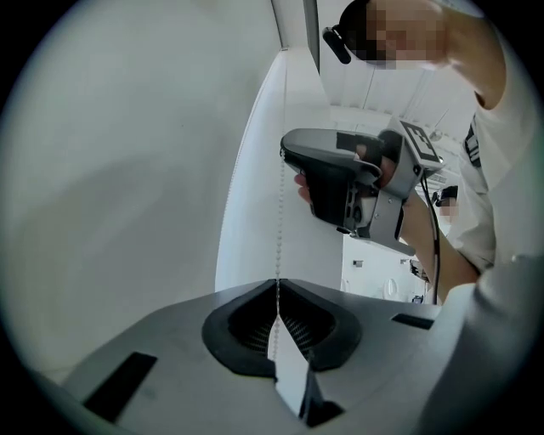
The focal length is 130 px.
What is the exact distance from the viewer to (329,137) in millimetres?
107

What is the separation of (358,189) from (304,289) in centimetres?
12.2

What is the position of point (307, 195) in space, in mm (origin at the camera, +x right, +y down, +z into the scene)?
(40, -27, 151)

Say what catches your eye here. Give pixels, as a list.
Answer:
- bead chain (280, 212)

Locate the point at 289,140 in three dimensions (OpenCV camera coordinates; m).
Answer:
(0.016, -0.082, 0.123)

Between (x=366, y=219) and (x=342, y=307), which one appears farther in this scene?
(x=366, y=219)

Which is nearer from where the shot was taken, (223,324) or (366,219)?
(223,324)

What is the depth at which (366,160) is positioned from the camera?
3.94 inches

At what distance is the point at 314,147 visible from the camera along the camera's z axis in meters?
0.116

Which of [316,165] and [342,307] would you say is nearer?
[342,307]

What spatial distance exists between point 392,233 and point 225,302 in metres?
0.159

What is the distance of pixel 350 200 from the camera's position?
13.7 centimetres

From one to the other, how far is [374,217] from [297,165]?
99 mm

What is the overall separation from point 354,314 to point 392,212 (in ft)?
0.367

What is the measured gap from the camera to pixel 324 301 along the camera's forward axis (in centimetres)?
6.1

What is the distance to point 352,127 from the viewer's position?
1423 millimetres

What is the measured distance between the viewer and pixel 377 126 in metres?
1.131

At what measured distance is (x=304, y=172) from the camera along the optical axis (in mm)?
140
